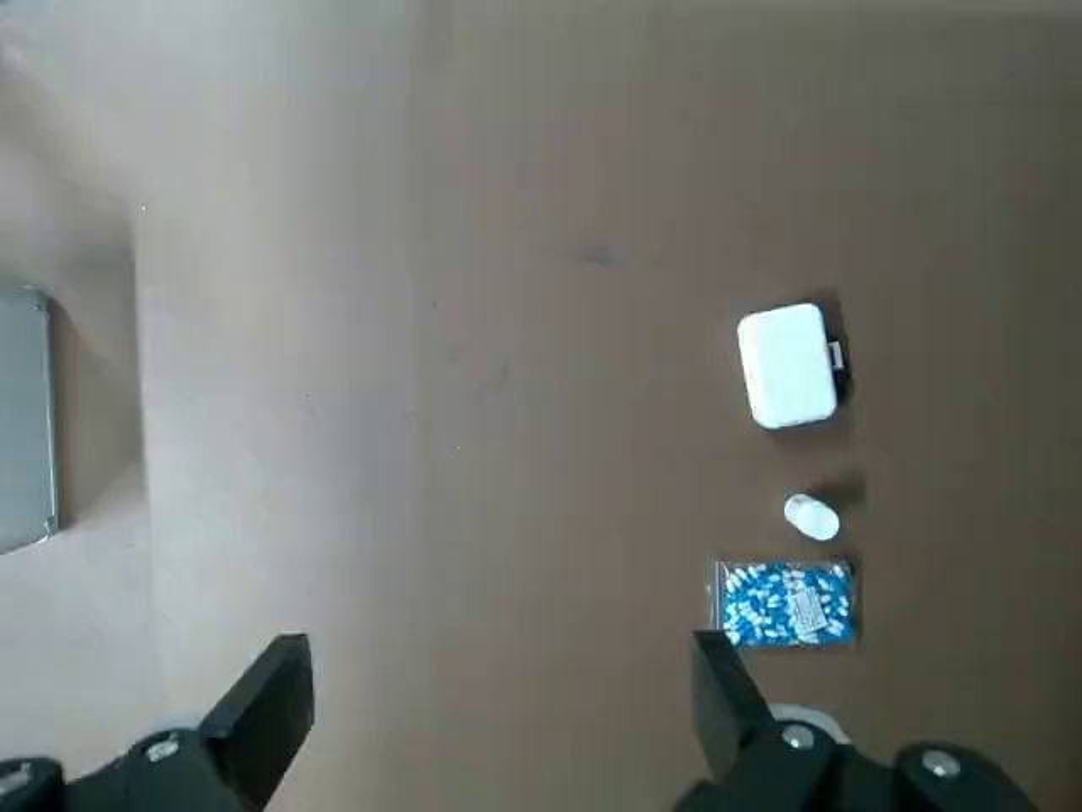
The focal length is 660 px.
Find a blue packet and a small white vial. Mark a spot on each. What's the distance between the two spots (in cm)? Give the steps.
Blue packet: at (771, 604), depth ≈ 64.3 cm
Small white vial: at (817, 520), depth ≈ 59.9 cm
Offset in the image plane ≈ 9.5 cm
Depth offset = 64.3 - 59.9 = 4.4 cm
Straight-line distance = sqrt(offset in the image plane^2 + depth offset^2) = sqrt(9.5^2 + 4.4^2) = 10.5 cm
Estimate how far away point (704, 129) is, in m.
0.62
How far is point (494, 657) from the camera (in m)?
0.66
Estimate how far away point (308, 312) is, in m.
0.64
